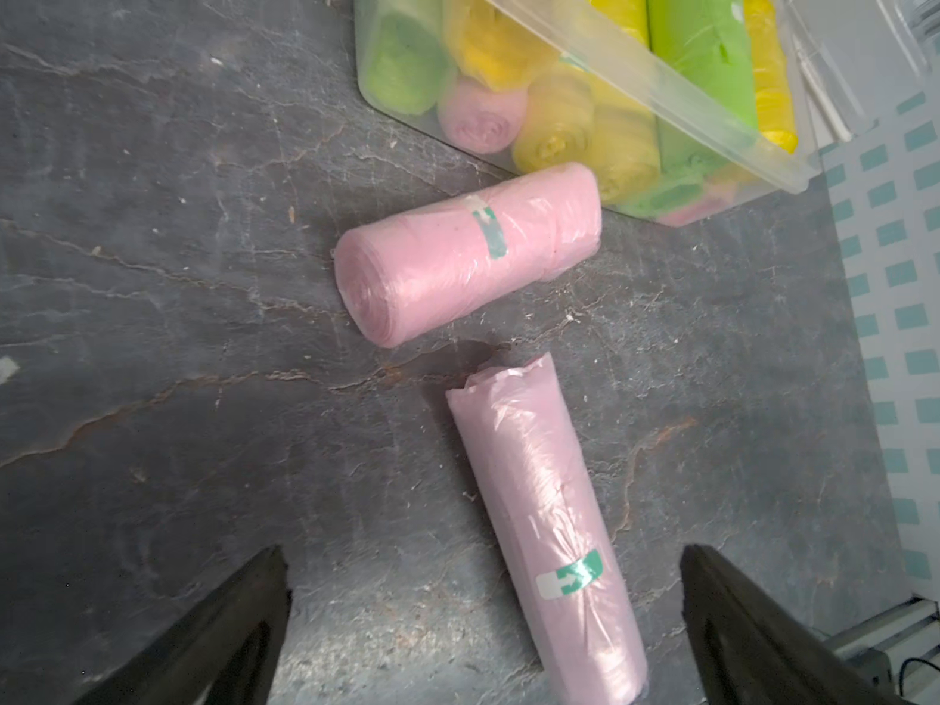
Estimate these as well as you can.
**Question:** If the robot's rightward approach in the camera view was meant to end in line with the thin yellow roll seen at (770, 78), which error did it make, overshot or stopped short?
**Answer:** stopped short

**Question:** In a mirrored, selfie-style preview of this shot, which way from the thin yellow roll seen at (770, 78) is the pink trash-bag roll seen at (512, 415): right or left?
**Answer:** right

